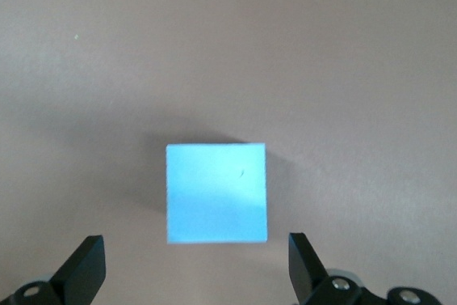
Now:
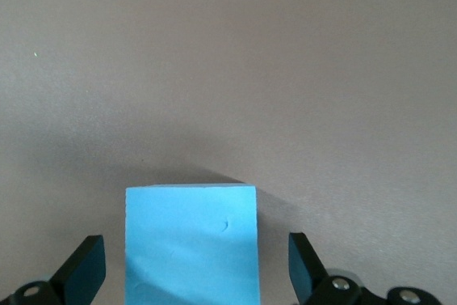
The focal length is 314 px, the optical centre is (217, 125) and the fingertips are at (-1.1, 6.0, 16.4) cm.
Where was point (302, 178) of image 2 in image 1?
[300, 141]
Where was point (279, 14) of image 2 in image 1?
[283, 3]
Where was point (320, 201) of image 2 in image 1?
[313, 158]
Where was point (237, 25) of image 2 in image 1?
[247, 12]
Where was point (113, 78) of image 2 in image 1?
[143, 58]
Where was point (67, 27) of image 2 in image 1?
[102, 13]
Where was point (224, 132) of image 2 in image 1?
[235, 103]
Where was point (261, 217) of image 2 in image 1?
[267, 170]
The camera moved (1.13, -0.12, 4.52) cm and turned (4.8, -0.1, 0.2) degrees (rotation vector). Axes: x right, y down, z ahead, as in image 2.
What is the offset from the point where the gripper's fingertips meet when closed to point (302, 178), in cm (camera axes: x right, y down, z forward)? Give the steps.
Same point in image 1: (300, 141)
Lens distortion: small
Without the rotation = (300, 141) rotated by (-4.8, 0.1, -0.2) degrees = (301, 167)
Disparity in y = 167 − 178 = -11 px
Pixels from centre = 167 − 125 = 42 px
Depth = (focal length × move down − pixels from centre × move ahead) / disparity = (314 × (-0.12) − 42 × 4.52) / (-11) = (-37.68 − 189.84) / (-11) = -227.52 / (-11) = 20.7 cm
Right of the camera = (x − centre x) × depth / focal length = (302 − 217) × 20.7 / 314 = 5.6 cm
Down from the camera = (y − centre y) × depth / focal length = (178 − 125) × 20.7 / 314 = 3.5 cm
Offset = (right, down, depth) − fingertips = (5.6, 3.5, 20.7) − (-1.1, 6.0, 16.4) = (6.7, -2.5, 4.3) cm
Would closing now pinch that exact spot? no
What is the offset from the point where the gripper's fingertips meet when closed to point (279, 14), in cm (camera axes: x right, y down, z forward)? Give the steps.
Same point in image 1: (283, 3)
Lens distortion: small
Without the rotation = (283, 3) rotated by (-4.8, 0.1, -0.2) degrees = (281, 32)
Disparity in y = 32 − 14 = 18 px
Pixels from centre = 32 − 125 = -93 px
Depth = (focal length × move down − pixels from centre × move ahead) / disparity = (314 × (-0.12) − (-93) × 4.52) / 18 = (-37.68 − (-420.36)) / 18 = 382.68 / 18 = 21.3 cm
Right of the camera = (x − centre x) × depth / focal length = (279 − 217) × 21.3 / 314 = 4.2 cm
Down from the camera = (y − centre y) × depth / focal length = (14 − 125) × 21.3 / 314 = -7.5 cm
Offset = (right, down, depth) − fingertips = (4.2, -7.5, 21.3) − (-1.1, 6.0, 16.4) = (5.3, -13.5, 4.9) cm
Would closing now pinch that exact spot? no
